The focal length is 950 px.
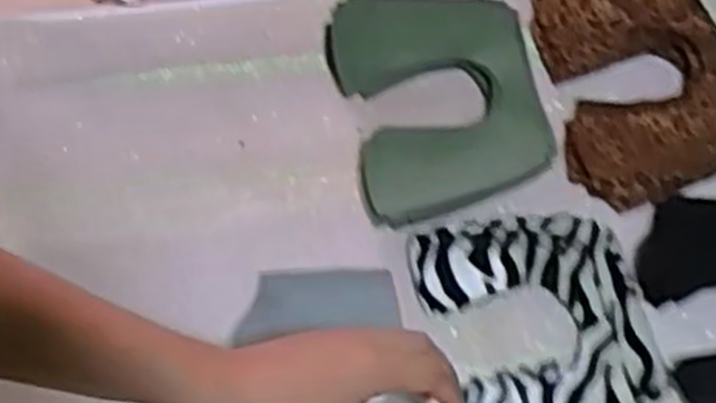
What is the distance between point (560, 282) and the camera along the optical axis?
2.094ft

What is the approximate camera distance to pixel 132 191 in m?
0.649

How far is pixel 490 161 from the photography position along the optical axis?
653 millimetres

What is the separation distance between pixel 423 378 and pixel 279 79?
27.9cm

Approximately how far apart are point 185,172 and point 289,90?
0.094m

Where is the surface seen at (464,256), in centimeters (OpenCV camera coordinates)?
(7.0, 3.6, 63.3)

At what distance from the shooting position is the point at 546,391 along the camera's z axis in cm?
60.9

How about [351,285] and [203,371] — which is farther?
[351,285]

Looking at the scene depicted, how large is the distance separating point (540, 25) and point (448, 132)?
114mm

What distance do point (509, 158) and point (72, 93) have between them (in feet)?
1.004

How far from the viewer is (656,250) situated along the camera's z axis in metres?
0.671

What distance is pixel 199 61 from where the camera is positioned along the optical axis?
2.216ft

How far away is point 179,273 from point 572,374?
0.863 ft

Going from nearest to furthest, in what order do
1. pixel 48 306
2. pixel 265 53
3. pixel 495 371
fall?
pixel 48 306
pixel 495 371
pixel 265 53

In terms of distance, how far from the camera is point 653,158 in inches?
26.49

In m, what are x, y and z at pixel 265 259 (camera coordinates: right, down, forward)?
(-0.062, 0.039, 0.637)

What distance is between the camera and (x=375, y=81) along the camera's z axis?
66.2 centimetres

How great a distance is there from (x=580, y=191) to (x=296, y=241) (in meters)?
0.202

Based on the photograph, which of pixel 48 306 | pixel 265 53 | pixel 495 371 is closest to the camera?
pixel 48 306

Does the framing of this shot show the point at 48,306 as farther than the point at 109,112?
No

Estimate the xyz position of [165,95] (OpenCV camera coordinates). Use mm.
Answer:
(-137, -75, 668)

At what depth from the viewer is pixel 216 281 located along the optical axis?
63.1 cm

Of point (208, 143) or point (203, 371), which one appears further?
point (208, 143)
